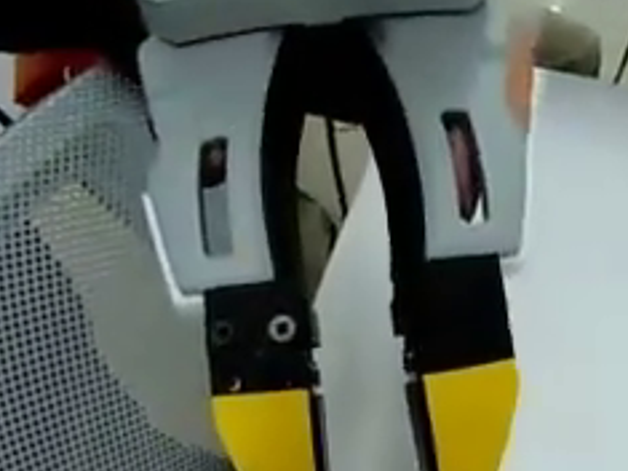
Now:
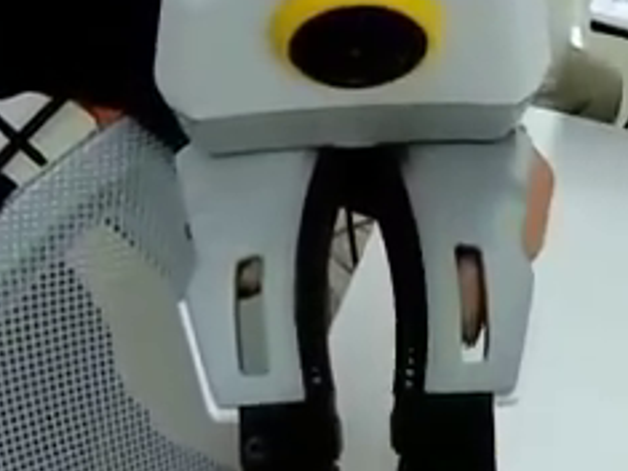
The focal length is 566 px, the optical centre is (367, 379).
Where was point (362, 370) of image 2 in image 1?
[353, 330]
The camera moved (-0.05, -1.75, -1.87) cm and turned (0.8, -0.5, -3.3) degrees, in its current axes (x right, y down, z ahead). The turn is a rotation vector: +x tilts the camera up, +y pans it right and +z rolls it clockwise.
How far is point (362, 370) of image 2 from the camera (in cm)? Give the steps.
Same point in image 1: (353, 330)
Lens distortion: small
Corrected for the turn = (353, 330) rotated by (-0.8, 0.5, 3.3) degrees = (361, 337)
Parallax in y = 337 - 370 = -33 px
Pixels from centre = 337 - 379 = -42 px
Depth = (focal length * move down - pixels from centre * move ahead) / parallax = (566 * (-1.75) - (-42) * (-1.87)) / (-33) = (-990.5 - 78.54) / (-33) = -1069.04 / (-33) = 32.4 cm
